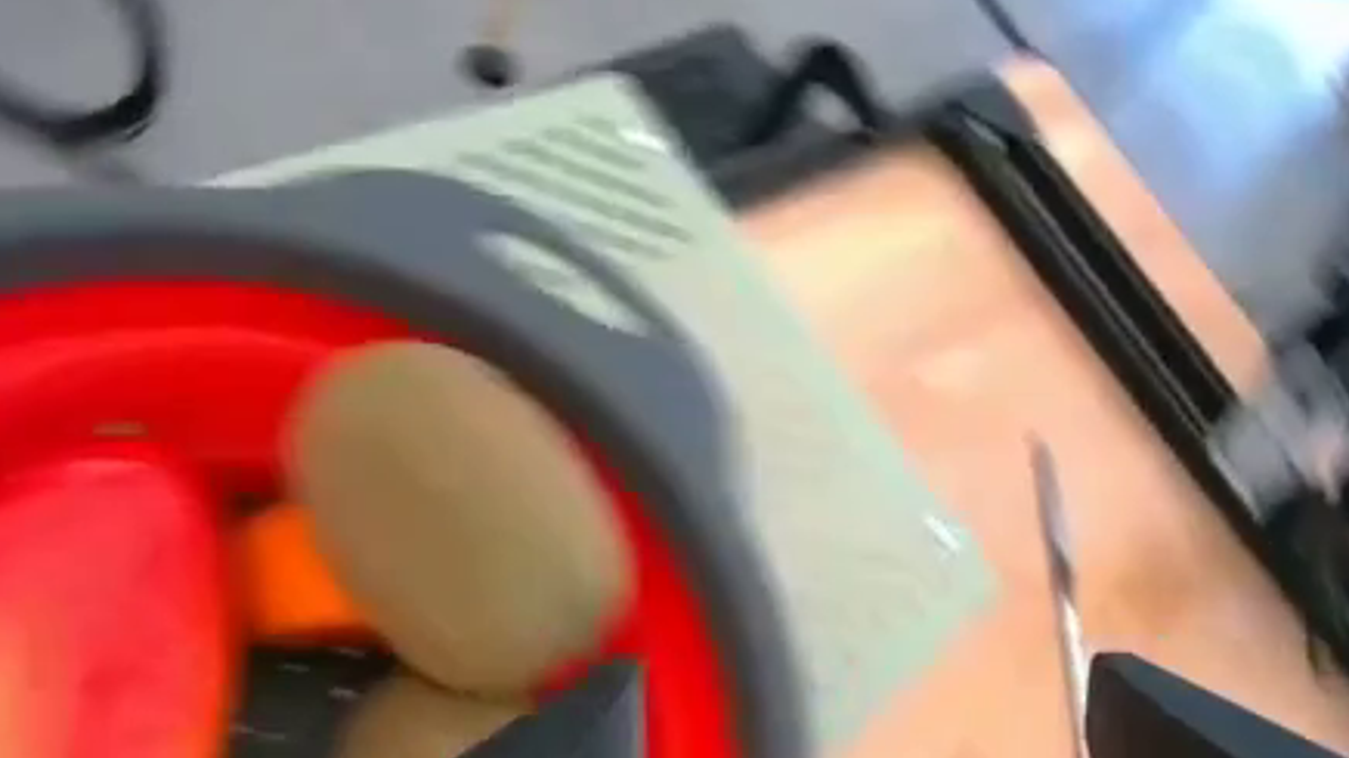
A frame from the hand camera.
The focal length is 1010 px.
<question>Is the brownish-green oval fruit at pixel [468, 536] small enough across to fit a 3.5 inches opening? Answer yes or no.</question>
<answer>yes</answer>
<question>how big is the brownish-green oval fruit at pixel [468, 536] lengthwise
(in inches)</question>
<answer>about 2.8 inches</answer>
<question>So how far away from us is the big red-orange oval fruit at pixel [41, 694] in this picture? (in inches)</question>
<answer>about 6.2 inches</answer>
